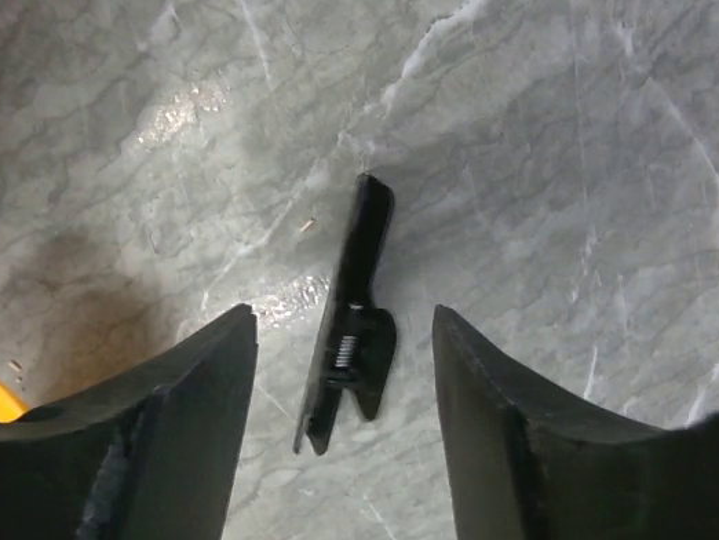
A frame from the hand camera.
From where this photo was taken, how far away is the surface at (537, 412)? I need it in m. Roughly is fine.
Looks like 0.08 metres.
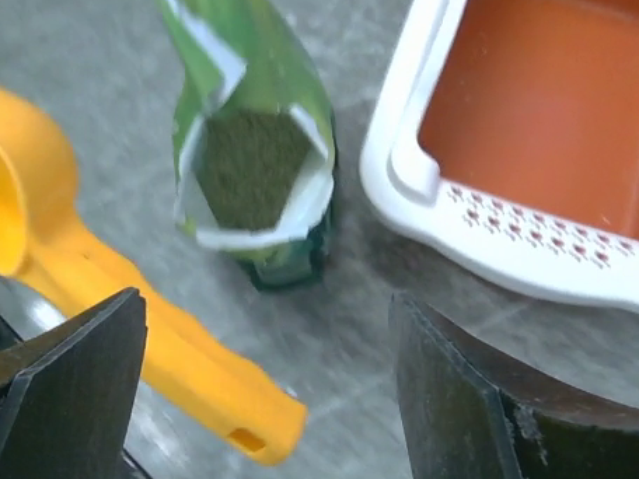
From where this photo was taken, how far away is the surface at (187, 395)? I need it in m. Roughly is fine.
Looks like 0.18 metres.
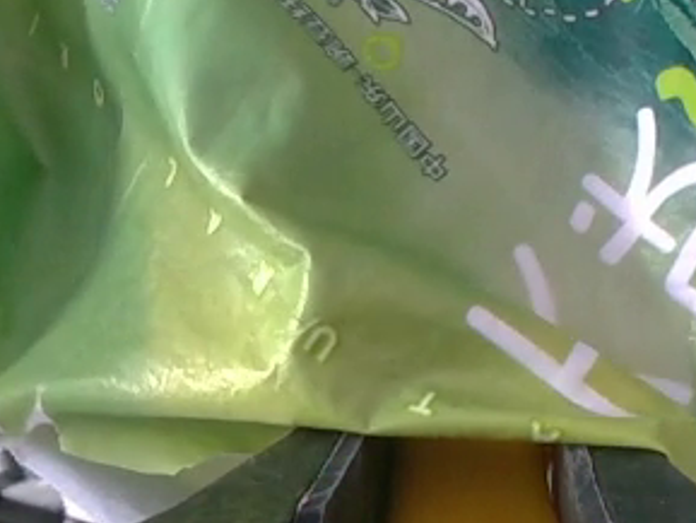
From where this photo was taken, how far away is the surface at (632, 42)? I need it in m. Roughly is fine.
Looks like 0.11 metres.
